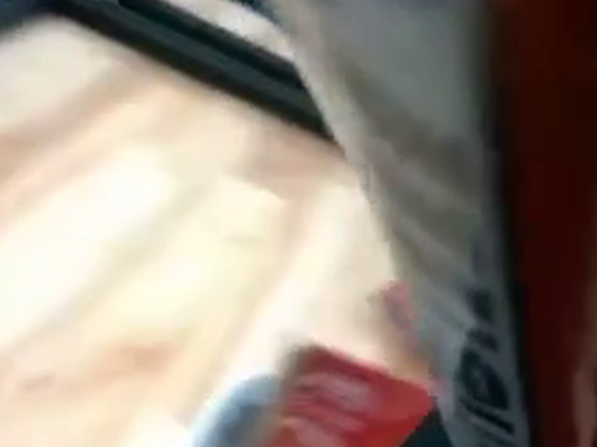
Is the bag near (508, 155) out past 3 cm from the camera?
yes
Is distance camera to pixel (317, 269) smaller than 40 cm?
no
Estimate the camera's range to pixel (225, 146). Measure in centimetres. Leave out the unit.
64
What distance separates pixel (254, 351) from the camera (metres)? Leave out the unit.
0.45
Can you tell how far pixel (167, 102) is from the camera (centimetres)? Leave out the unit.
66
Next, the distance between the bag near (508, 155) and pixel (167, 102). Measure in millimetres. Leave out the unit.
636
